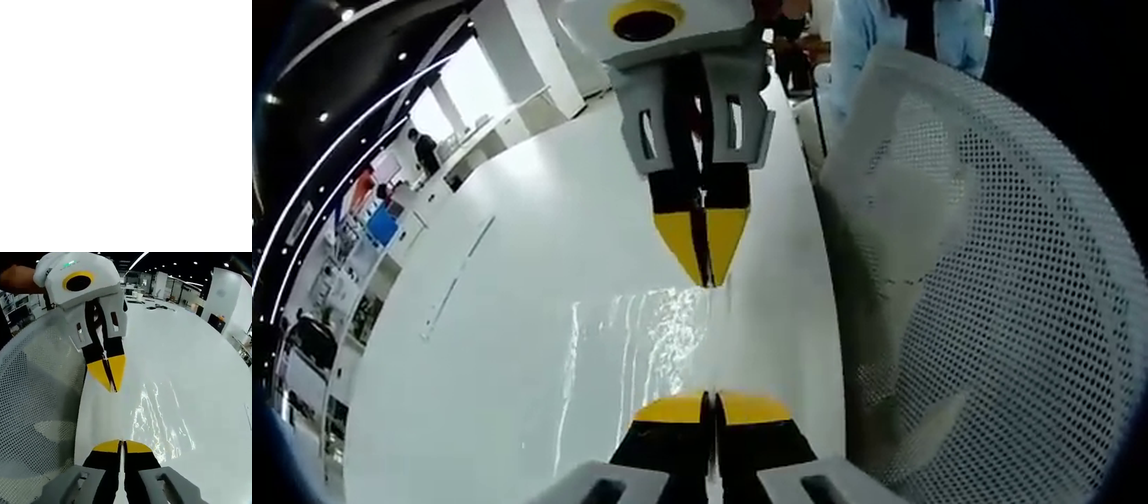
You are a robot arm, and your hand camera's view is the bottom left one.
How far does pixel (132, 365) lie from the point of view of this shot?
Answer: Roughly 281 mm.
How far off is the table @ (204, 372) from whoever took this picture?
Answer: The camera is 311 mm from the table @ (204, 372).
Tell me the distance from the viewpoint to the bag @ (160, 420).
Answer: Maybe 196 mm.
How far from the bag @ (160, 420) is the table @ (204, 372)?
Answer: Just about 258 mm.
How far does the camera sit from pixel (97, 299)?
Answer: The depth is 109 mm.
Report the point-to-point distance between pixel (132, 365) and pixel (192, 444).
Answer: I get 235 mm.
